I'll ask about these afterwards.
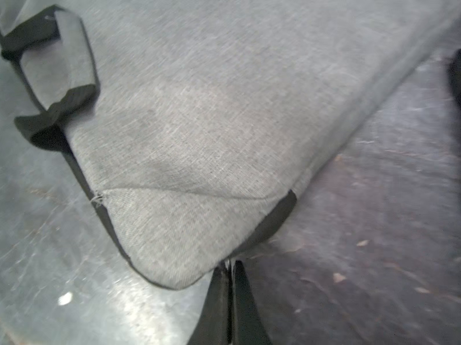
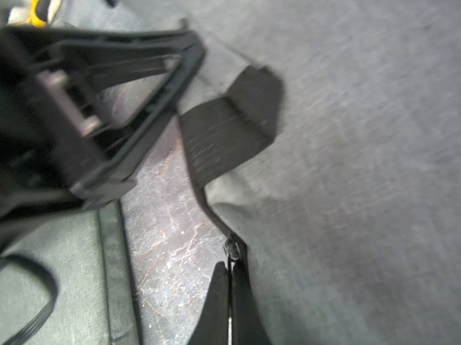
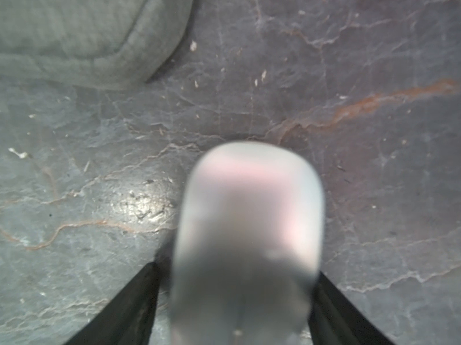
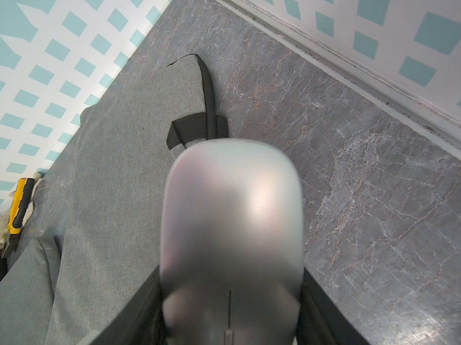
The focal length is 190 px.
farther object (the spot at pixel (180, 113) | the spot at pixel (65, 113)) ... The spot at pixel (65, 113).
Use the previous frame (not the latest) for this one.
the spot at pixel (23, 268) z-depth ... 4.0 in.
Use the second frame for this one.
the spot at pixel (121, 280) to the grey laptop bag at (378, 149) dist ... 8.8 in.
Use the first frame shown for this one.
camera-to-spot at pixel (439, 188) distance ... 4.9 in.
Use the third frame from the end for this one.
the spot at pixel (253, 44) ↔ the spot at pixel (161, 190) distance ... 5.4 in.
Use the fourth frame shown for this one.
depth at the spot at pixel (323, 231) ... 7.9 in.
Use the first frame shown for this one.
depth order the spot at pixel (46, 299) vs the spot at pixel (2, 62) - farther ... The spot at pixel (2, 62).
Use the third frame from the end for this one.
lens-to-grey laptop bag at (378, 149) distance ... 3.1 in.
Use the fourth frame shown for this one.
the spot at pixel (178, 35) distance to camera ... 14.9 in.
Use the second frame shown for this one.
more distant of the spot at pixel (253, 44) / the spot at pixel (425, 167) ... The spot at pixel (253, 44).
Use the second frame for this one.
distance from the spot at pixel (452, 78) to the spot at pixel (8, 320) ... 16.6 in.
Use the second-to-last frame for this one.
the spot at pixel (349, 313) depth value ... 2.5 in.
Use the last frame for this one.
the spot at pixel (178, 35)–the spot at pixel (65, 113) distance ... 13.3 in.
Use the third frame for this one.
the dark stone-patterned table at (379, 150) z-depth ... 3.5 in.
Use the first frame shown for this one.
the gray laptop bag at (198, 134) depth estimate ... 4.4 in.
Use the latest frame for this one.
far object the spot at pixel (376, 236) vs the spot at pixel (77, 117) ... The spot at pixel (77, 117).
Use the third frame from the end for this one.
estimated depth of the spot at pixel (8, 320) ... 9.0 in.
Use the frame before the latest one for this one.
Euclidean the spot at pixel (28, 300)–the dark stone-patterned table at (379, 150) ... 7.5 in.
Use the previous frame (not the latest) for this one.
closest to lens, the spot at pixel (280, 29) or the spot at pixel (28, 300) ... The spot at pixel (280, 29).
